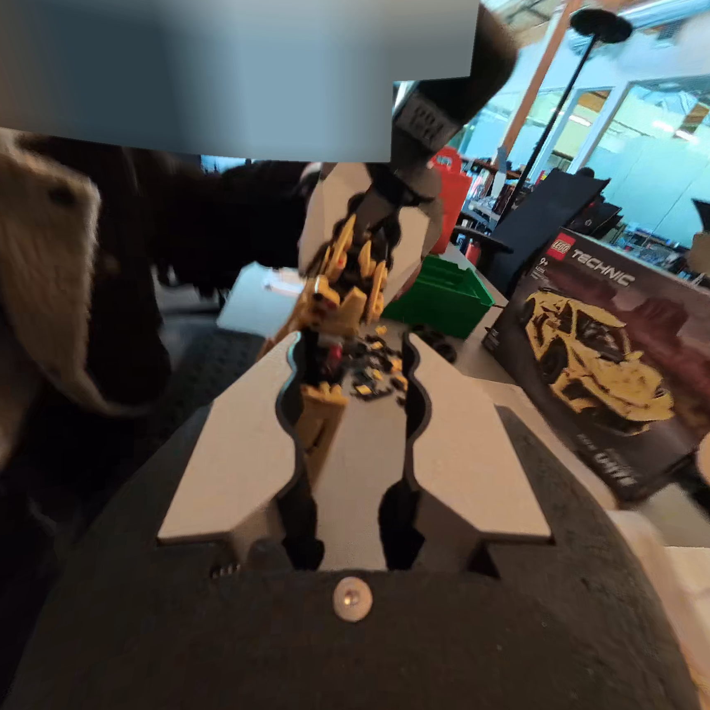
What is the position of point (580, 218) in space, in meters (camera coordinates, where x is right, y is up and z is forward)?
(2.197, 1.319, 3.278)

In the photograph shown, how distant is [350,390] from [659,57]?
6.472 metres

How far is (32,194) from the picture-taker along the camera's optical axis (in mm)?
199

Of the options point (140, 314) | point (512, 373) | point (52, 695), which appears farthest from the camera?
point (512, 373)

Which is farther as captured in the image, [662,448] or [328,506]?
[662,448]

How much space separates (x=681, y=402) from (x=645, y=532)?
0.564ft

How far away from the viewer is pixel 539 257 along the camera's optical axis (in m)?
0.636

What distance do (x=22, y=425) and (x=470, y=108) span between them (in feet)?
1.323

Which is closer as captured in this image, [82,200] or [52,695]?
[52,695]

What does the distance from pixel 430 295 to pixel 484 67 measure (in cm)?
47.8

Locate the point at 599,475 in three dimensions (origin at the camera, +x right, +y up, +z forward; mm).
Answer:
(366, -181, 485)

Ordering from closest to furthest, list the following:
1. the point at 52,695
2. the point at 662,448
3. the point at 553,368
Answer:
the point at 52,695 < the point at 662,448 < the point at 553,368

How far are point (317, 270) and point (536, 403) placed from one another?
55.3cm

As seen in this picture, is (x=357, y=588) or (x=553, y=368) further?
(x=553, y=368)

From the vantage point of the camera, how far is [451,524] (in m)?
0.064

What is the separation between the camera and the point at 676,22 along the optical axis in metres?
4.030

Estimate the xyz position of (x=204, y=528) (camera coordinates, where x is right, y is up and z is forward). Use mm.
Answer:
(-29, -33, 62)

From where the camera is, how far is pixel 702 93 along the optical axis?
4.007 meters

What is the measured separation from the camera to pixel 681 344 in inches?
16.68

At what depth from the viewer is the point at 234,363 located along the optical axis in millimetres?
430

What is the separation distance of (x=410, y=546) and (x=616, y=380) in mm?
402

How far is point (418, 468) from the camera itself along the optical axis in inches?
2.90

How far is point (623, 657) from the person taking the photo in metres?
0.044
